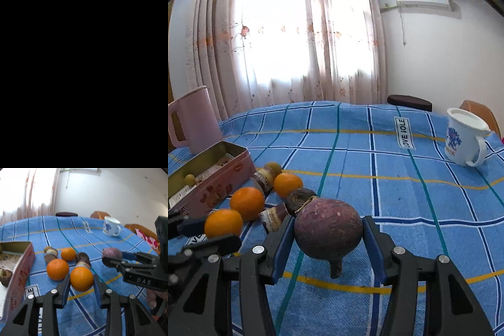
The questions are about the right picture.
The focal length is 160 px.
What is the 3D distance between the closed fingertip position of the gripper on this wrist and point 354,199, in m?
0.077

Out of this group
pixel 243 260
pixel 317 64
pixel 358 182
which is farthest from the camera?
pixel 317 64

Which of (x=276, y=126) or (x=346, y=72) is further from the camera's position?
(x=346, y=72)

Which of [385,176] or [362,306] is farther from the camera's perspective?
[385,176]

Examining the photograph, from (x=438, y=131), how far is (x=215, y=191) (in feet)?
1.550

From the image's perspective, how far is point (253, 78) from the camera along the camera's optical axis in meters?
0.897

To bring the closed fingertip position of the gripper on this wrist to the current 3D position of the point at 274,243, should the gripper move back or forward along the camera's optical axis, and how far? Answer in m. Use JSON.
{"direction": "back", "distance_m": 0.048}

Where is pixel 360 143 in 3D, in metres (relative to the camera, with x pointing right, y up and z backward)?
(0.051, 0.050, -0.323)

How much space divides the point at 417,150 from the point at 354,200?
0.196 metres

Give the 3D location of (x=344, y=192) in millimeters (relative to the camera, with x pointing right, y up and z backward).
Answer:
(11, -32, -211)

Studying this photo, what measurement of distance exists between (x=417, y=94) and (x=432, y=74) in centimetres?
42.8

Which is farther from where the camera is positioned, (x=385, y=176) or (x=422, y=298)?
(x=385, y=176)

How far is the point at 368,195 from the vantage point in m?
0.200

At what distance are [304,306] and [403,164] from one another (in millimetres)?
247

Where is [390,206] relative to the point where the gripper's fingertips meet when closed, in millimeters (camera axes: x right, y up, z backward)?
(72, -1, -54)

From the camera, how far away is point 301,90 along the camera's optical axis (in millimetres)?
1264

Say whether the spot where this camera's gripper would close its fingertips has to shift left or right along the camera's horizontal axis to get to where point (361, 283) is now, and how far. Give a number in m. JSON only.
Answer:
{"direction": "right", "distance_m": 0.030}

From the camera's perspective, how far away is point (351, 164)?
0.865 feet

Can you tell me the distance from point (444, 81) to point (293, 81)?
1974 mm

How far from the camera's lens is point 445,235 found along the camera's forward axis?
0.136 metres

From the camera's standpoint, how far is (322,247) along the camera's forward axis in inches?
3.52

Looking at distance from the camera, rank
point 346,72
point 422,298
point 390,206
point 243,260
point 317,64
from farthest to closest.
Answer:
1. point 346,72
2. point 317,64
3. point 390,206
4. point 422,298
5. point 243,260

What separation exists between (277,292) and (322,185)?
0.152 m

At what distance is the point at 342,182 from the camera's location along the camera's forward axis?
8.94 inches

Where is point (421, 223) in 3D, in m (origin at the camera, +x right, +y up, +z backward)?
(0.099, -0.061, -0.155)

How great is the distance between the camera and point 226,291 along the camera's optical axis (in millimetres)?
45

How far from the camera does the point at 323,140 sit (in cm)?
34.2
